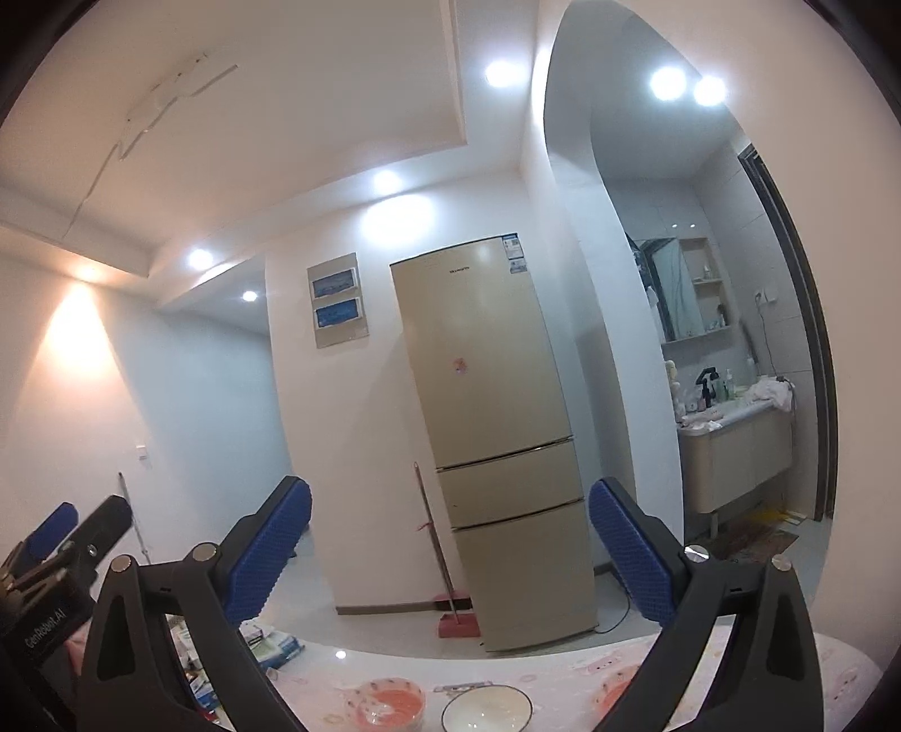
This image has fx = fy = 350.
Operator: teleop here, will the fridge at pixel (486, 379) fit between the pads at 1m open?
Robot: Yes.
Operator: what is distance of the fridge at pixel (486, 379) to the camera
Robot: ~1238mm.
